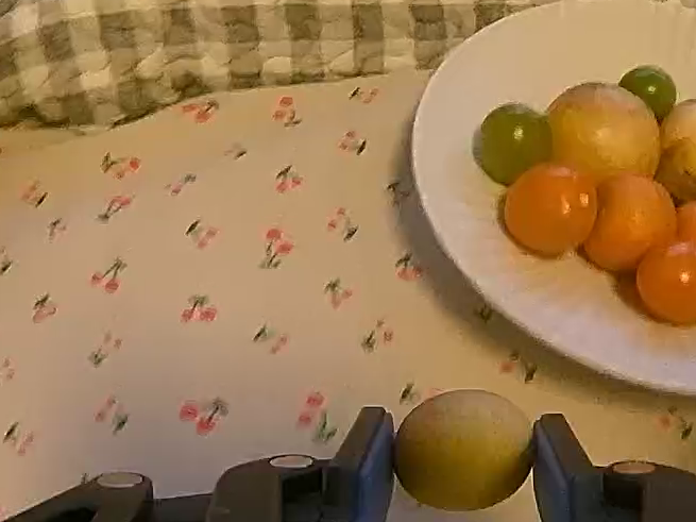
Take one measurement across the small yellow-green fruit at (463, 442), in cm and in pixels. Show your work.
Actual span ≈ 2.3 cm
Edges: (463, 389), (463, 510)
Span in the image = 510 - 389 = 121 px
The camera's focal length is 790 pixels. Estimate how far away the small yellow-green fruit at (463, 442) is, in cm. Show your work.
Depth = focal length × actual span / span in the image = 790 × 2.3 / 121 = 15.0 cm
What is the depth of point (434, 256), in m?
0.323
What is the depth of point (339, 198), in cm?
33.8
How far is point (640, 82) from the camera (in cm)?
33.8
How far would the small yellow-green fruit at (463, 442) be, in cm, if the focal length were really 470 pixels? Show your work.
Depth = focal length × actual span / span in the image = 470 × 2.3 / 121 = 8.9 cm
